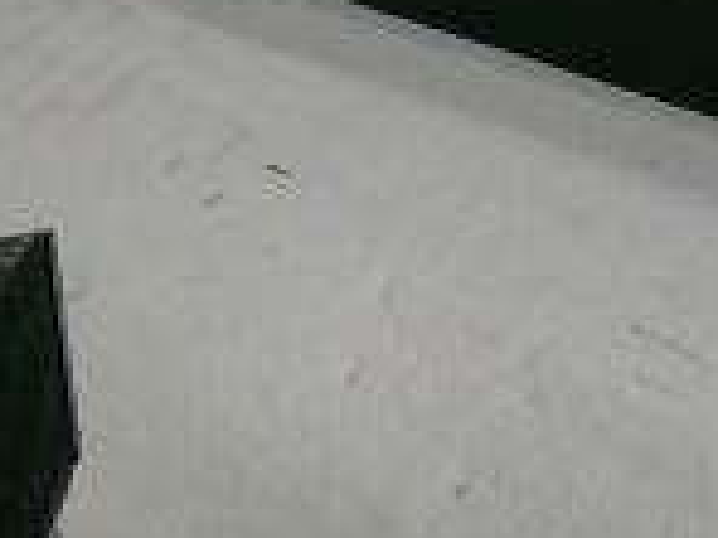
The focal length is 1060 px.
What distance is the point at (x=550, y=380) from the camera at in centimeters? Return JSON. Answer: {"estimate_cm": 16.8}
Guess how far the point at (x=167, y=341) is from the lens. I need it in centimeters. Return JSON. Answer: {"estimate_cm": 18.0}
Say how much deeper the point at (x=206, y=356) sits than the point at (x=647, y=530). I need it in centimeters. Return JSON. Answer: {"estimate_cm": 3.0}
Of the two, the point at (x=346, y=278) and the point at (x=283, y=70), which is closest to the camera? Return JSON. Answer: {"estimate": "point at (x=346, y=278)"}
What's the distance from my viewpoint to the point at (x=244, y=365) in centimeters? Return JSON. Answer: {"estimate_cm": 17.5}
